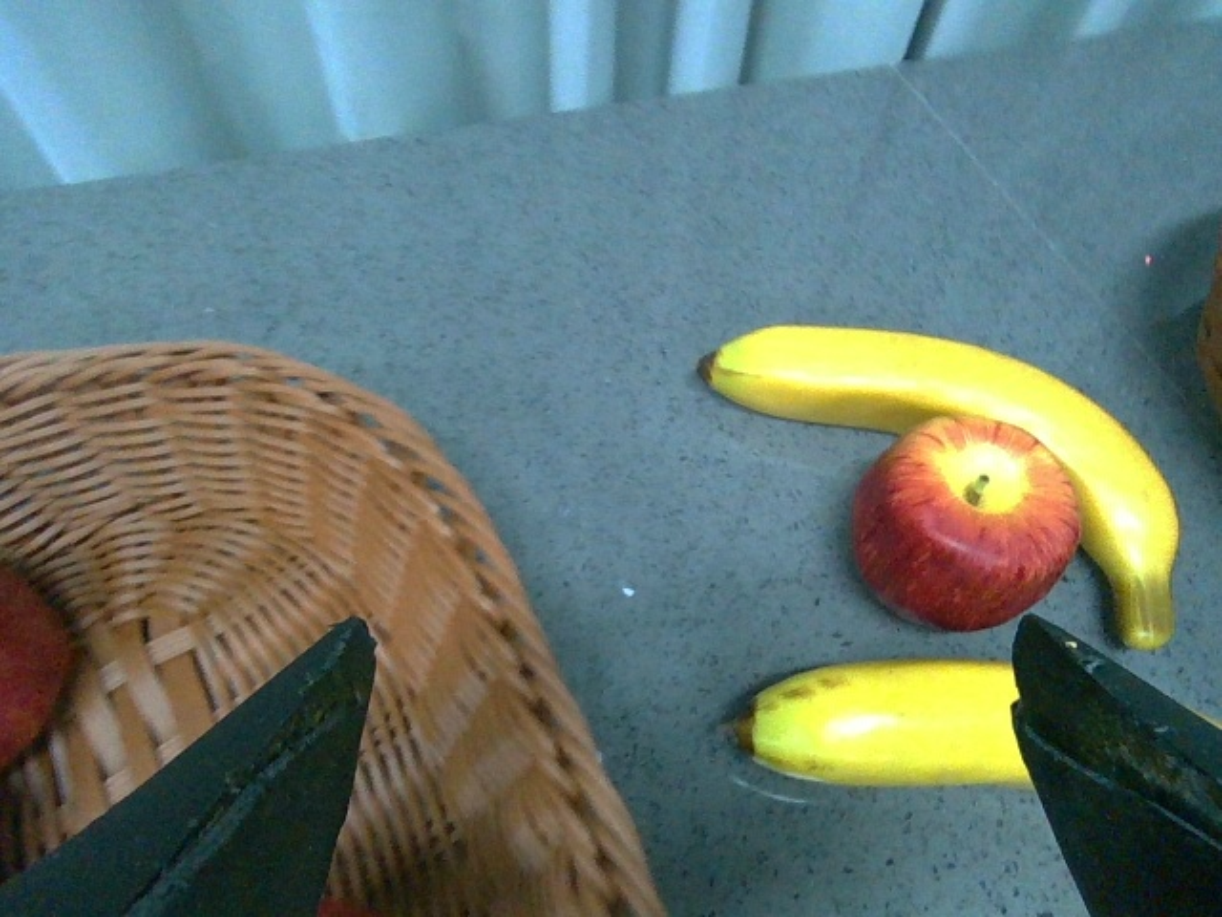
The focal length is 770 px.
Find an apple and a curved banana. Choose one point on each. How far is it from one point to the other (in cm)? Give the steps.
Apple: at (965, 511), depth ~ 22.9 cm
Curved banana: at (905, 721), depth ~ 22.1 cm
Offset across the image ~ 6.4 cm
Depth offset = 22.9 - 22.1 = 0.8 cm
Straight-line distance = sqrt(offset across the image**2 + depth offset**2) = sqrt(6.4**2 + 0.8**2) = 6.4 cm
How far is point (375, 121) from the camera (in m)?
0.409
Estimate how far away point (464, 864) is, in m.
0.210
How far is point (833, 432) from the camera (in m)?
0.318
